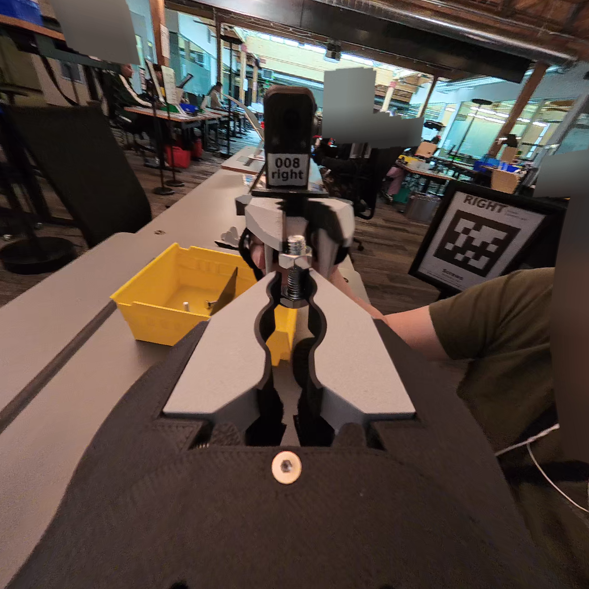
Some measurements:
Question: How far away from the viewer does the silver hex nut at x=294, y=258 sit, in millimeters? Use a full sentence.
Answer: The silver hex nut at x=294, y=258 is at a depth of 122 mm.

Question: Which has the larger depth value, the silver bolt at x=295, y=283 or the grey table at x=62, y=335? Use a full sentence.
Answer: For the silver bolt at x=295, y=283 versus the grey table at x=62, y=335, the deeper object is the grey table.

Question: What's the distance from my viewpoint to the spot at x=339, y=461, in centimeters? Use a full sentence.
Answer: In camera coordinates, the spot at x=339, y=461 has a depth of 5.1 cm.

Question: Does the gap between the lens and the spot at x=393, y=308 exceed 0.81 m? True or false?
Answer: true

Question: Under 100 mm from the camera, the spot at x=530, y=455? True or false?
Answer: false

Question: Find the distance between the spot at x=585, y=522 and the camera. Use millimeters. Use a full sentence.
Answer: Looking through the camera, the spot at x=585, y=522 is about 252 mm away.

